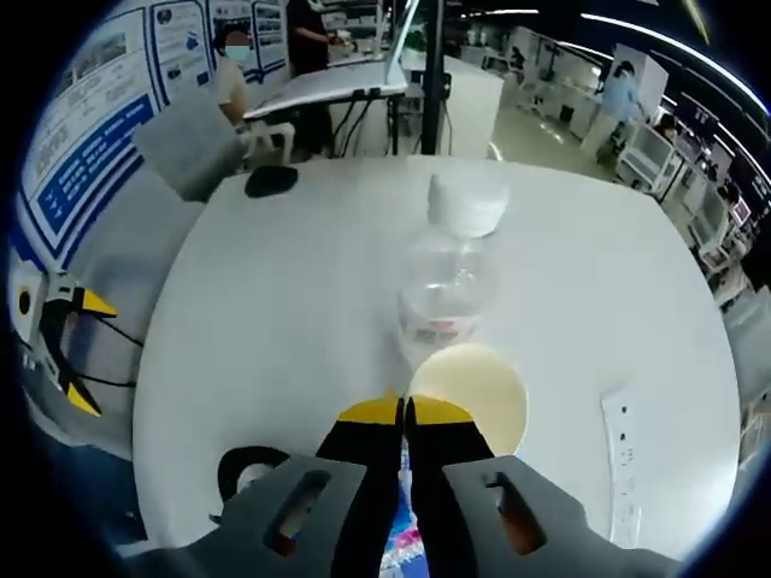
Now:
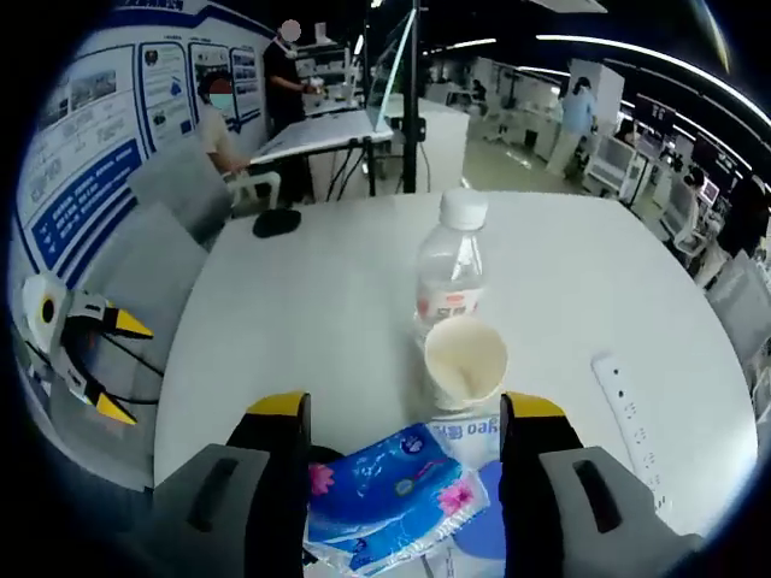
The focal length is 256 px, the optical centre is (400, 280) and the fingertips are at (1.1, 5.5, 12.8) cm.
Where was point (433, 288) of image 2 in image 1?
[414, 309]
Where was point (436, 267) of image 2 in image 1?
[422, 284]
